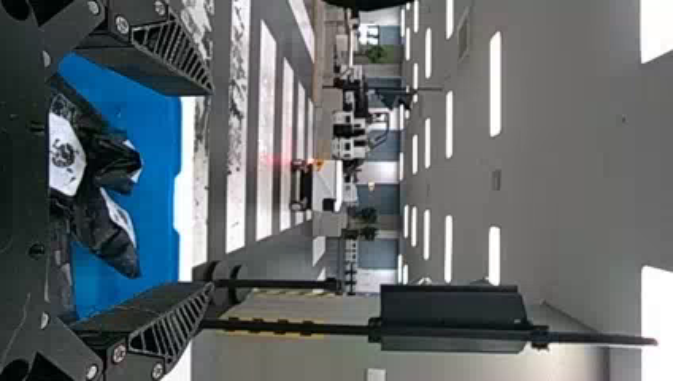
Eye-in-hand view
Relative to the packets at <111, 221>, how far back does pixel <213, 154> sit? Tell me briefly.
=> 2.05 meters, approximately.
Relative to pixel <437, 186>, how far back does pixel <364, 211> sit? Tell me briefly.
=> 4.35 meters, approximately.
Relative to pixel <594, 76>, how far back does pixel <392, 213> sit? Tell me briefly.
=> 9.51 meters, approximately.
